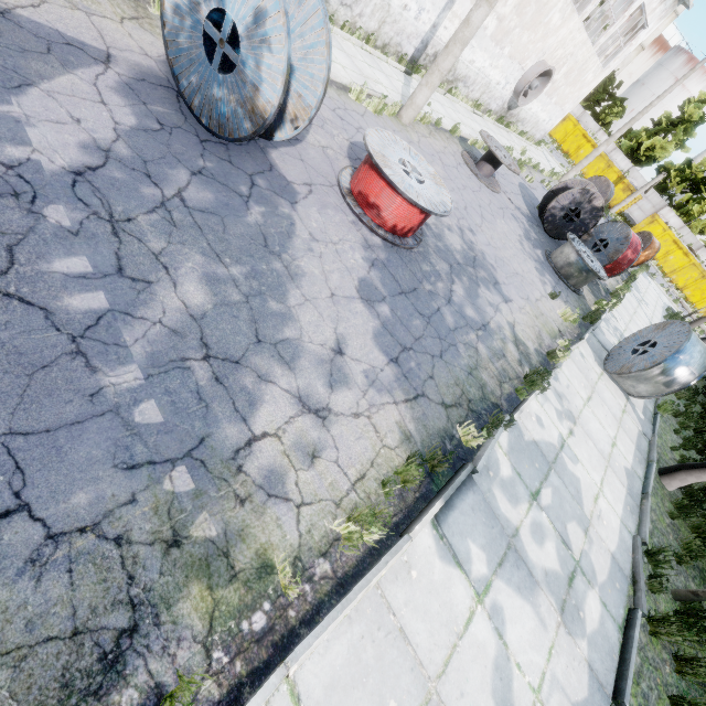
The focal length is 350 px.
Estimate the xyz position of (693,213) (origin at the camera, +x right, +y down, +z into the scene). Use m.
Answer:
(38.29, -15.70, 39.72)

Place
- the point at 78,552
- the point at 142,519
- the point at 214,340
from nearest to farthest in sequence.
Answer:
the point at 78,552 → the point at 142,519 → the point at 214,340

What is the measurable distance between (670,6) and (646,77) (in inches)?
2173

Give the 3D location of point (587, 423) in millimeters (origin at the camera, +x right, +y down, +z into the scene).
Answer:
(5006, 1496, 7539)

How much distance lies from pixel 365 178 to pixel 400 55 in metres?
11.4

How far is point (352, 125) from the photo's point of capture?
8.25 metres

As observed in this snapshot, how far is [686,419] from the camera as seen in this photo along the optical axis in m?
11.4

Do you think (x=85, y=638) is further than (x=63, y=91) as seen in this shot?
No

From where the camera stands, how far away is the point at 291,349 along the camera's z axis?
3969 mm

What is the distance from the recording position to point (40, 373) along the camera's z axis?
2.55 m

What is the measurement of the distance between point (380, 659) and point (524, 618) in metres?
2.07

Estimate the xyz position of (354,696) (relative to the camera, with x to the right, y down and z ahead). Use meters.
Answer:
(0.01, 2.60, 2.67)

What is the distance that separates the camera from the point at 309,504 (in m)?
3.21

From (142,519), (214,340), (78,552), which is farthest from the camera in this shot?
(214,340)

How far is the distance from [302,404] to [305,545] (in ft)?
4.28

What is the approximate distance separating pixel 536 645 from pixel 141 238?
6.04 meters

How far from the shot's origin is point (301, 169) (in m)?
5.99

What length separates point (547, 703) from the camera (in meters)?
3.60

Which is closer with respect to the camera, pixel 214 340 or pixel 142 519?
pixel 142 519

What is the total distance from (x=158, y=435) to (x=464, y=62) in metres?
20.5

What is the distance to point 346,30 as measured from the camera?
38.0ft

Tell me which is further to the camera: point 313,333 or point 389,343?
point 389,343

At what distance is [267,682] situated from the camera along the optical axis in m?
2.33
